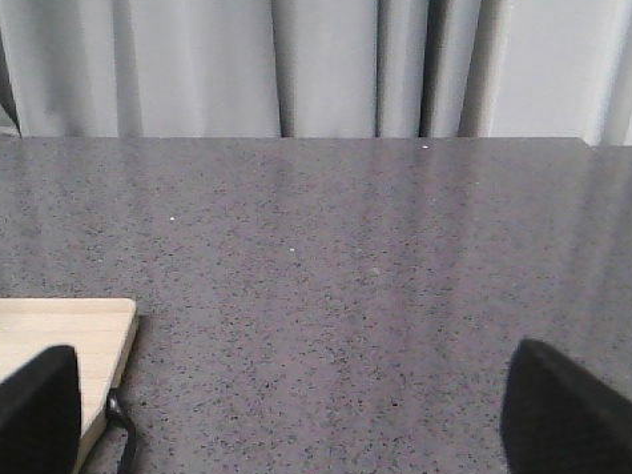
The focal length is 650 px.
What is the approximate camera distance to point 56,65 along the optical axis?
0.707 metres

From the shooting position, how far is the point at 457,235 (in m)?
0.574

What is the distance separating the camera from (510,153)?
73.2cm

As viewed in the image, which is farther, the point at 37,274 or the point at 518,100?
the point at 518,100

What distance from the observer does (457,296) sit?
0.495 m

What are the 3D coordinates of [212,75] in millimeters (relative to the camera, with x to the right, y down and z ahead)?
(-115, -179, 711)

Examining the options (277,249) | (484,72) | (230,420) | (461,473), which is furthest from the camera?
(484,72)

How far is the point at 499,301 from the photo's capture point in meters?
0.490

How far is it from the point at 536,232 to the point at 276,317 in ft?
0.854

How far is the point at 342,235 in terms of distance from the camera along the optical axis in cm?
56.8

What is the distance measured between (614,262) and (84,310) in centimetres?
41.3

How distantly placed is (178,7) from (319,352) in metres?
0.427

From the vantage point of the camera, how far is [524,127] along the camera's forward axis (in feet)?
2.534

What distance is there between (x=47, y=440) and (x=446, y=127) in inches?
28.24

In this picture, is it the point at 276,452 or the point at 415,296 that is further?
the point at 415,296

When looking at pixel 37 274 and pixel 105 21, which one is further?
pixel 105 21

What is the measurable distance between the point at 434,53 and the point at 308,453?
510 millimetres

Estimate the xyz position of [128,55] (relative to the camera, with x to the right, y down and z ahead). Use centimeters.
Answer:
(-21.0, -20.3, 71.9)

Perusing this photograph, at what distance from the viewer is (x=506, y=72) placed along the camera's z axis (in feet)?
2.411

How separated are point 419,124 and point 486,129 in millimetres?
77

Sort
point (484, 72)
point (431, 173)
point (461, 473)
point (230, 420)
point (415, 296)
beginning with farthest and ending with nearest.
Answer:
point (484, 72) > point (431, 173) > point (415, 296) > point (230, 420) > point (461, 473)

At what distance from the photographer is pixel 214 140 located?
0.742 meters

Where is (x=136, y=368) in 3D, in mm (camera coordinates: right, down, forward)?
(-114, 83, 415)
